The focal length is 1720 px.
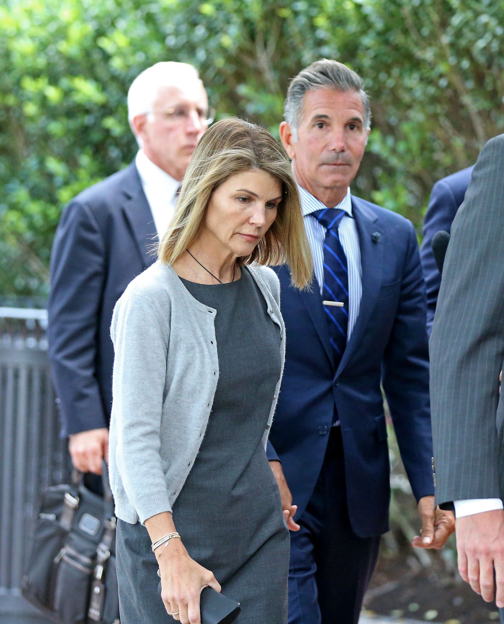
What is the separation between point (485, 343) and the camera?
12.8 ft

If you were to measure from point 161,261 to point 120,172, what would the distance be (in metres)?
3.18

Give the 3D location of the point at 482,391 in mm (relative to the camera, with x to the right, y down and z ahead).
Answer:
(519, 178, 3867)

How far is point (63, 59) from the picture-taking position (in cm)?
1142

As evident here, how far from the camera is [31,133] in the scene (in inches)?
469

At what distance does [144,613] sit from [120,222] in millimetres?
3057

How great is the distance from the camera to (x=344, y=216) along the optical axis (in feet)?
20.1

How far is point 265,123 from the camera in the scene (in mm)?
10117

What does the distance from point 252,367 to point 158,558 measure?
0.67m

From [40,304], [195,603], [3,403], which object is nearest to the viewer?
[195,603]

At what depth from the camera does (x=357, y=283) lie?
5.96m

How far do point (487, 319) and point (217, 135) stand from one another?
1086mm

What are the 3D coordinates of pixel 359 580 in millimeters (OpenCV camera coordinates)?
(383, 957, 6133)

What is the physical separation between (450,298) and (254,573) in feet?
3.19

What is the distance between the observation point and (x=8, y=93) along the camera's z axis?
12234 millimetres

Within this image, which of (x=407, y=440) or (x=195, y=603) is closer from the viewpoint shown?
(x=195, y=603)

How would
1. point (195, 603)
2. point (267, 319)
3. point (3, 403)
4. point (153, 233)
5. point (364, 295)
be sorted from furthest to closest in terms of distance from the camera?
point (3, 403) > point (153, 233) > point (364, 295) > point (267, 319) > point (195, 603)

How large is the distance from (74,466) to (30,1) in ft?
18.7

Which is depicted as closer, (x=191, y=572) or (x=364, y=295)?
(x=191, y=572)

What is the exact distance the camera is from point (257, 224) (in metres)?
4.52

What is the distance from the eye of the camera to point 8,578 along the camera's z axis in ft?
29.3

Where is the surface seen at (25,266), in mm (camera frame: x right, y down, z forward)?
(-1689, -338, 12828)

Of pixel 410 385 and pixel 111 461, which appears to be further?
pixel 410 385
